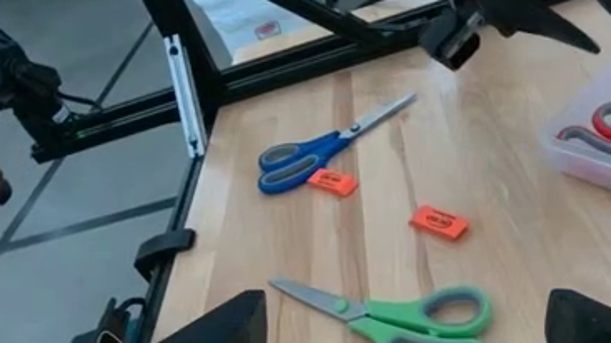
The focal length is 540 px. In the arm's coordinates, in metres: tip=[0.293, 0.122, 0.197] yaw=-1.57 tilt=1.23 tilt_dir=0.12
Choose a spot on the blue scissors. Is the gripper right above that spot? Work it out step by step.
Blue scissors: at (290, 162)
Going straight down, the gripper lands: below the image
Error right in the image: about -0.146 m
Error up in the image: about 0.375 m
Image right, in the arm's axes = (cos(yaw), sin(yaw)) = (cos(-1.57), sin(-1.57)) = (0.001, -1.000)
Image up, in the arm's axes = (-sin(yaw), cos(yaw)) = (1.000, 0.001)
Move = error right * image right + error up * image up = -0.146 * (0.001, -1.000) + 0.375 * (1.000, 0.001) = (0.375, 0.146) m
Target = tip + move = (0.293, 0.122) + (0.375, 0.146) = (0.668, 0.268) m
Distance to move = sqrt(0.375^2 + 0.146^2) = 0.402 m
Lined up (within 0.02 m)? 0.402 >= 0.02, so no
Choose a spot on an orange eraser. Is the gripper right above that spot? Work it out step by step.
Orange eraser: at (430, 220)
Going straight down, the gripper lands: below the image
Error right in the image: about -0.017 m
Error up in the image: about 0.251 m
Image right, in the arm's axes = (cos(yaw), sin(yaw)) = (cos(-1.57), sin(-1.57)) = (0.001, -1.000)
Image up, in the arm's axes = (-sin(yaw), cos(yaw)) = (1.000, 0.001)
Move = error right * image right + error up * image up = -0.017 * (0.001, -1.000) + 0.251 * (1.000, 0.001) = (0.251, 0.017) m
Target = tip + move = (0.293, 0.122) + (0.251, 0.017) = (0.544, 0.139) m
Distance to move = sqrt(0.251^2 + 0.017^2) = 0.252 m
Lined up (within 0.02 m)? 0.252 >= 0.02, so no
